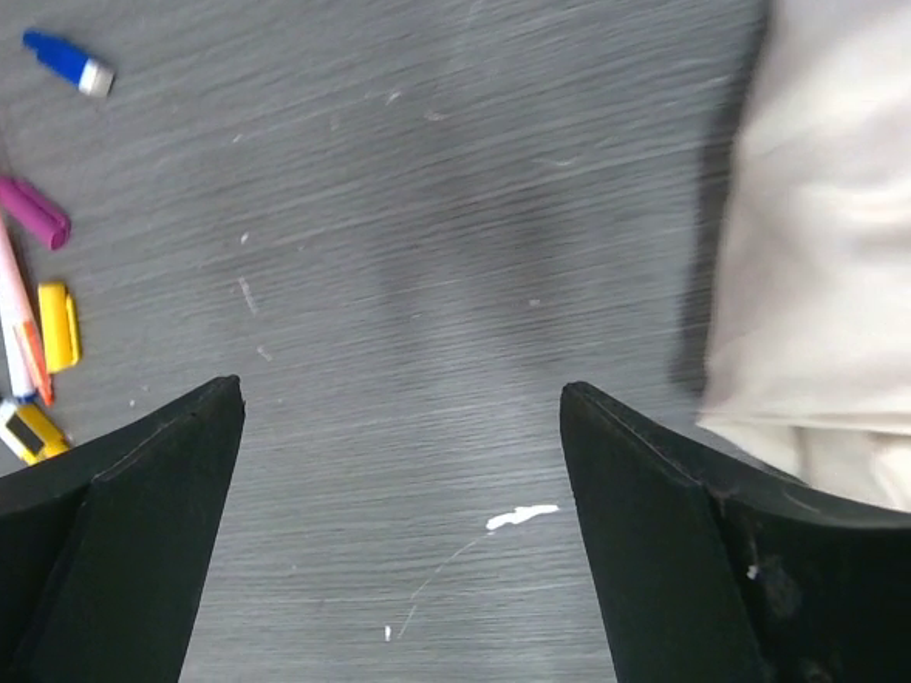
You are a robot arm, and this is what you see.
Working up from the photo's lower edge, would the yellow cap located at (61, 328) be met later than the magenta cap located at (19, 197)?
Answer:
no
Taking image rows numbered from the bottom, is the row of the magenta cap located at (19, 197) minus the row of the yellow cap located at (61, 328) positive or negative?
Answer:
positive
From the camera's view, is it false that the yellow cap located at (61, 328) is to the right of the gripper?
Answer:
yes
